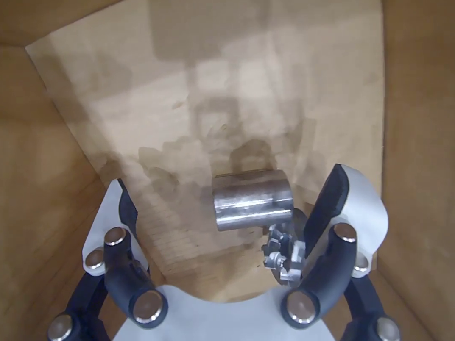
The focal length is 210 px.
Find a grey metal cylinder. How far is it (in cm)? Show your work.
Location: (248, 199)
Edge pixels: (213, 203), (292, 194)
Size in pixels = √((292 - 213)² + (203 - 194)²) = 80 px
Actual size ≈ 5.1 cm
Depth = focal length · actual size / size in pixels = 210 · 5.1 / 80 = 13.4 cm
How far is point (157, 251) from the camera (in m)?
0.189
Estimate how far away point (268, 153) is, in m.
0.159
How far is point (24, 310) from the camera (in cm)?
8.2
